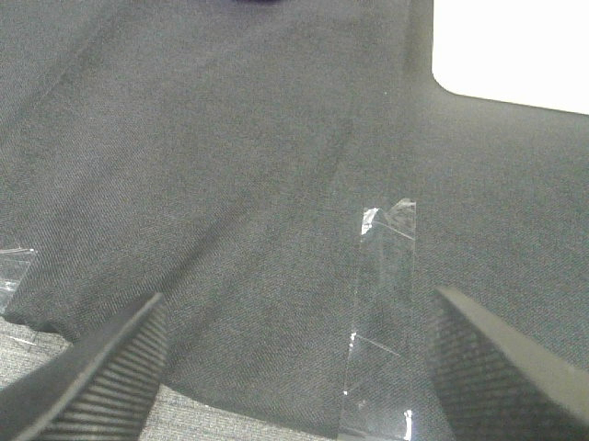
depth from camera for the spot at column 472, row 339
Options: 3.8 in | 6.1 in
3.8 in
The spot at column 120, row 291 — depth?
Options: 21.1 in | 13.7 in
13.7 in
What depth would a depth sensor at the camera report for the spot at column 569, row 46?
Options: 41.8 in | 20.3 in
20.3 in
